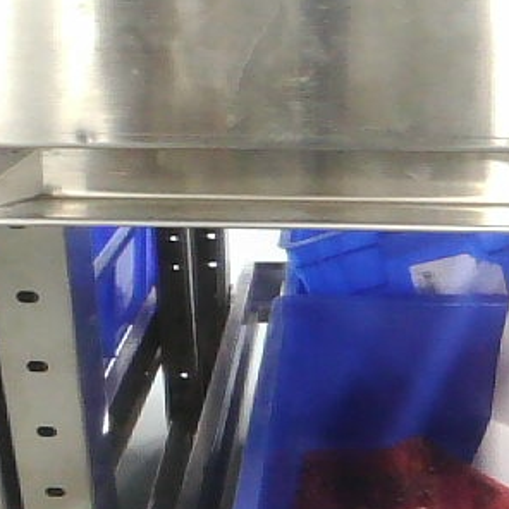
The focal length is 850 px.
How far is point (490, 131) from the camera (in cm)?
29.6
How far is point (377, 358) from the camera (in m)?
0.920
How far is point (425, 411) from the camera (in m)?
0.929
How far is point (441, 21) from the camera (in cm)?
28.9
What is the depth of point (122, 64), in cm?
30.0
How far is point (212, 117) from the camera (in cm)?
30.3
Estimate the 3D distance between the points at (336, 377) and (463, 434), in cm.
15.3
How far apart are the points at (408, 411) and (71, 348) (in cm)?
52.4
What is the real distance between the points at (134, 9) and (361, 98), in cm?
8.5
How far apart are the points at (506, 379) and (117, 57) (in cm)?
71.2
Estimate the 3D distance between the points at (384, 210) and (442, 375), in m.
0.620
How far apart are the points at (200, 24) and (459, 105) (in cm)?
9.5
